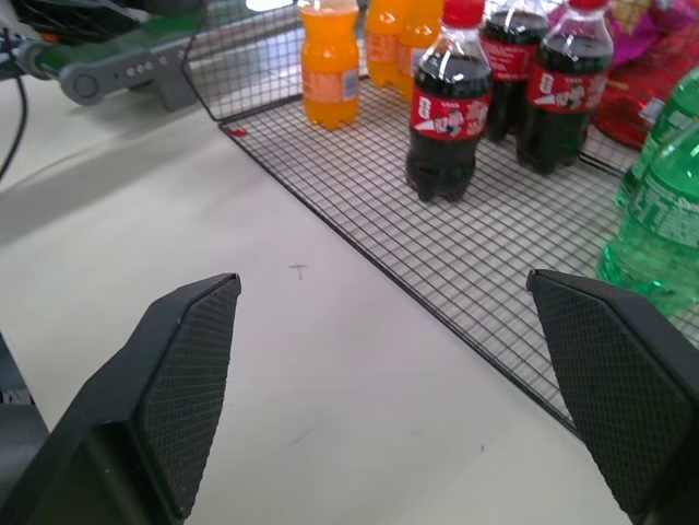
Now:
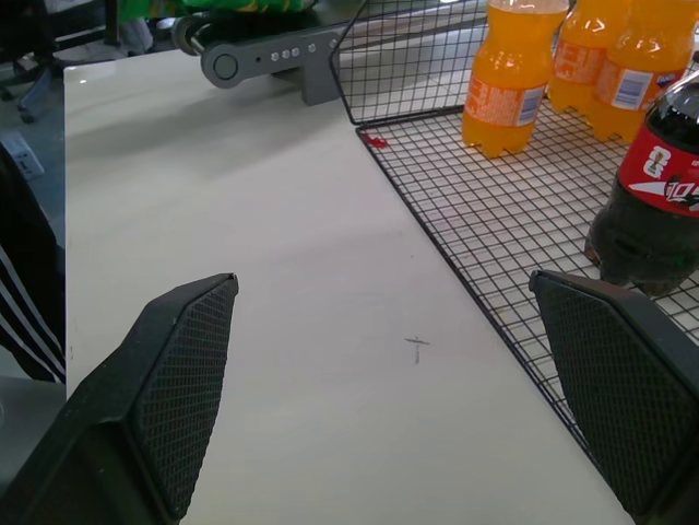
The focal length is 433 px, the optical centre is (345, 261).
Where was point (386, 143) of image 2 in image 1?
[246, 132]
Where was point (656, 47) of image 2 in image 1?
[429, 31]
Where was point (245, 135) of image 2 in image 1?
[118, 145]
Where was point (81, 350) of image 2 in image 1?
[21, 337]
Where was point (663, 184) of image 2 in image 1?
[431, 121]
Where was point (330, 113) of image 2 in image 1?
[191, 115]
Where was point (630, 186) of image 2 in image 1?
[416, 127]
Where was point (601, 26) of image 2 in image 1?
[392, 19]
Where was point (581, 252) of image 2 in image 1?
[405, 183]
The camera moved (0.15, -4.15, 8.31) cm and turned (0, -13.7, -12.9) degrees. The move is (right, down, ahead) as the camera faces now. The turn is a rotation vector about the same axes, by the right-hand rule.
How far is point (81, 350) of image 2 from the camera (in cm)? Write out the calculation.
Same point in image 1: (21, 337)
Lens distortion: too large to triangulate
Depth by eye ≈ 24.1 cm
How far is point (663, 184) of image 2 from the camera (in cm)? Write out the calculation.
Same point in image 1: (431, 121)
Lens distortion: small
With the camera's turn undone = (431, 121) rotated by (0, 13.7, 12.9) degrees = (579, 145)
Disparity in x = 579 - 663 = -84 px
Pixels from centre = 579 - 345 = 234 px
Depth = (focal length · move right - pixels from centre · move ahead) / disparity = (433 · 0.15 - 234 · 8.31) / (-84) = (64.95 - 1944.54) / (-84) = -1879.59 / (-84) = 22.4 cm
